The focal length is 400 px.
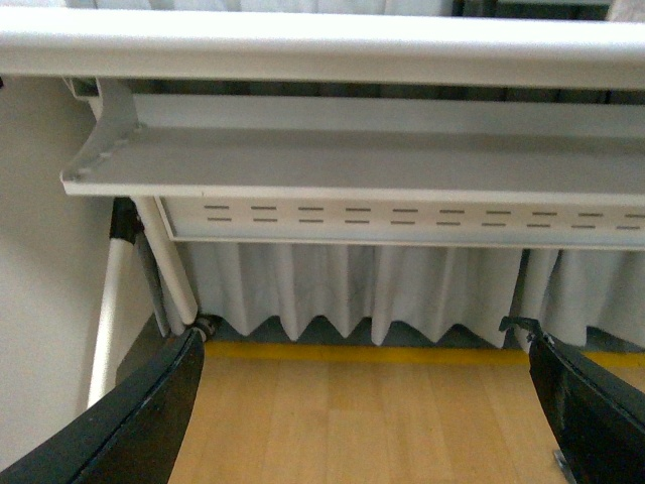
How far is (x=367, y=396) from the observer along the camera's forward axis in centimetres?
77.8

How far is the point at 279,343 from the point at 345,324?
0.498ft

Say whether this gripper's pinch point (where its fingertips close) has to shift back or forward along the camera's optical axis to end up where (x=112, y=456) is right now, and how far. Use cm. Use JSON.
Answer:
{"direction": "back", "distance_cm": 3.7}

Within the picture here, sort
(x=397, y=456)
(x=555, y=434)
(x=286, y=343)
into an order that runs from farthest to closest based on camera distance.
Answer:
(x=286, y=343)
(x=397, y=456)
(x=555, y=434)

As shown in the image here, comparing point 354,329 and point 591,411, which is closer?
point 591,411

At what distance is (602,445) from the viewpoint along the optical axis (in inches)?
2.99

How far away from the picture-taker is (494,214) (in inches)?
29.00

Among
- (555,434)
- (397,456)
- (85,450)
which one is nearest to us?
(85,450)

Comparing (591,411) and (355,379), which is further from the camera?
(355,379)

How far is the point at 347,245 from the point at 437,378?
338mm

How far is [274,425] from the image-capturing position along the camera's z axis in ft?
2.402

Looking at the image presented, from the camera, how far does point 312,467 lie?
67.3cm

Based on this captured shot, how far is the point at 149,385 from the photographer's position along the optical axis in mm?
77

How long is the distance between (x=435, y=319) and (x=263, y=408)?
416 mm

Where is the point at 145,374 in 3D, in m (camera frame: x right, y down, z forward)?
(-0.036, 0.025, 0.080)

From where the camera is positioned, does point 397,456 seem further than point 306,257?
No

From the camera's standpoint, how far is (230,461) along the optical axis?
678mm

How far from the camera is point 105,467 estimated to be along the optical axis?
6.3 centimetres

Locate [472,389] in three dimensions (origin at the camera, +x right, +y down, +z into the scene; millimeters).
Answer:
(297, 281, 793)

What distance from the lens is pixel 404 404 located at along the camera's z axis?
76.6 cm

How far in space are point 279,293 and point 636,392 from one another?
0.819 metres

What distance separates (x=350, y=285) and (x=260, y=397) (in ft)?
1.002

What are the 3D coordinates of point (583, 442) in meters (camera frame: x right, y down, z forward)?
(0.053, 0.039, 0.081)

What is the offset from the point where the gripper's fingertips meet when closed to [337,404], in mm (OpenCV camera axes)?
(20, 277, 662)

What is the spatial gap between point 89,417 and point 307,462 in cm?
69.6

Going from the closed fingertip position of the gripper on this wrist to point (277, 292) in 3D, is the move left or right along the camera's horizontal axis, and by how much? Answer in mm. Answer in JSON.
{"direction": "left", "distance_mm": 108}

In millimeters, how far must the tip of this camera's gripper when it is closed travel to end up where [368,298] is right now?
836
